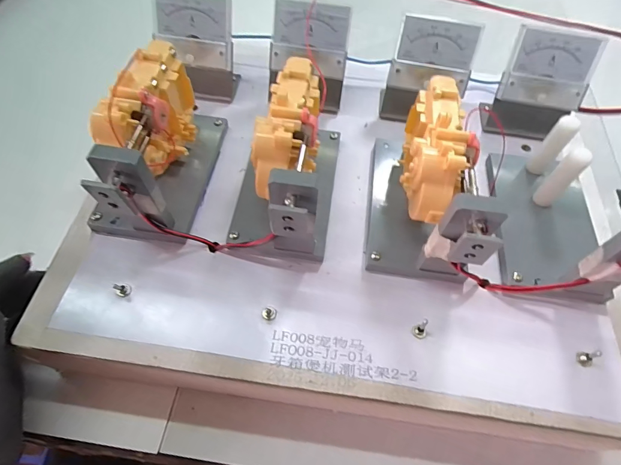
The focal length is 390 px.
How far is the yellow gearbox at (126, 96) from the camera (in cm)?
26.4
